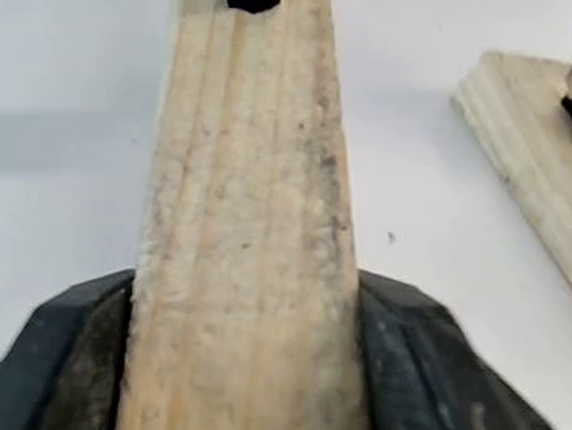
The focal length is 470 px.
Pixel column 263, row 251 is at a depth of 9.1 cm.
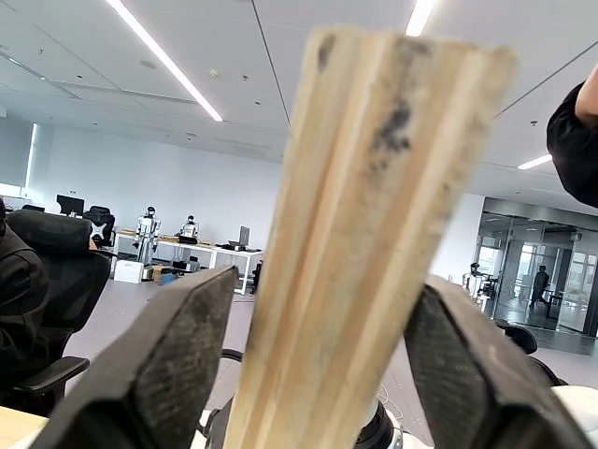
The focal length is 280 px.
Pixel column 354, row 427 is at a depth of 8.8 cm.
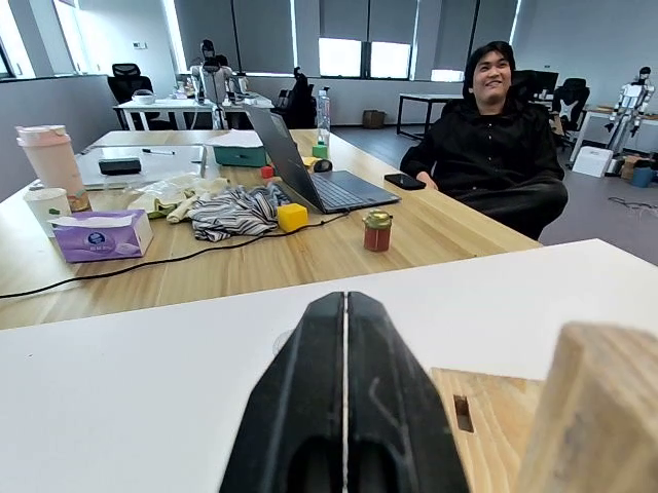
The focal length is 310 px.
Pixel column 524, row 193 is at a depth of 101.0 cm.
